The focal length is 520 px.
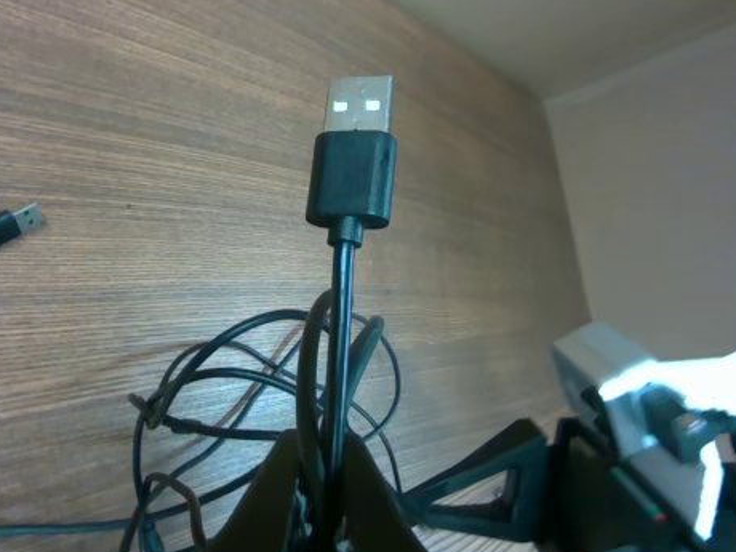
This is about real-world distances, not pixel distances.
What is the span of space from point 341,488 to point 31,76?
0.968ft

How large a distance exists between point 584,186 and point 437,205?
17.58 inches

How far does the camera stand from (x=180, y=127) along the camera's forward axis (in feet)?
1.091

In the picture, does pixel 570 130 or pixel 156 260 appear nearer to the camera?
pixel 156 260

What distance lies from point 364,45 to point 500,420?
16.78 inches

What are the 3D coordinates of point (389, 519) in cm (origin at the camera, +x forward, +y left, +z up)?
(6.3, -0.2, -2.9)

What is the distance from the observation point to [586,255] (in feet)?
2.976

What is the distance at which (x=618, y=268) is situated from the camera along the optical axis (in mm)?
878

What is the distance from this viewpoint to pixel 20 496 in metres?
0.223

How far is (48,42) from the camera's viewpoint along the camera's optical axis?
0.273m

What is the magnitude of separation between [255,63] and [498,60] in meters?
0.491

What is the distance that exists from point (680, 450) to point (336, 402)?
0.164m

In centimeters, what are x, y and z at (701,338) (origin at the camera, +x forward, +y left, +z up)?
(80.8, -49.2, -9.3)

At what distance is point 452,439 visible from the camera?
0.508m

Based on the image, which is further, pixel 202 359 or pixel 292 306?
pixel 292 306

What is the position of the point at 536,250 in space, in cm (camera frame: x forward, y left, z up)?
(77.7, -24.3, 3.7)

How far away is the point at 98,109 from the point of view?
0.949ft

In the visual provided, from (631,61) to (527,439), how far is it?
2.605ft

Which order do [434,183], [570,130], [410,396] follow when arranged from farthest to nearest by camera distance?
[570,130]
[434,183]
[410,396]

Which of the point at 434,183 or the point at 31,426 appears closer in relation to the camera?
the point at 31,426

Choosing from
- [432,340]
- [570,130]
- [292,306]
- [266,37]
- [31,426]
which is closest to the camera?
[31,426]

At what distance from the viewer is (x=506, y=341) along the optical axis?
2.101 ft

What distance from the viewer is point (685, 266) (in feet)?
2.688
